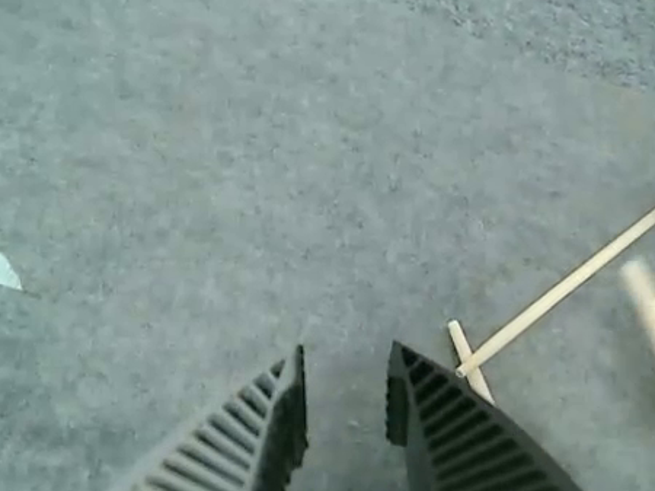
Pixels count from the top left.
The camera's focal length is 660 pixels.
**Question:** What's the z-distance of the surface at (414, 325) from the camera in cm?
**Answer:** 22.3 centimeters

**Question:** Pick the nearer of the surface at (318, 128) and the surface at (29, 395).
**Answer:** The surface at (29, 395)

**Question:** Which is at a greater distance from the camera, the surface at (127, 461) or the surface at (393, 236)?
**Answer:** The surface at (393, 236)

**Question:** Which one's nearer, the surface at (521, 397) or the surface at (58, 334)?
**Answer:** The surface at (58, 334)

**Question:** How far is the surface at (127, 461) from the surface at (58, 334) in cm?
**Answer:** 4.1 centimeters

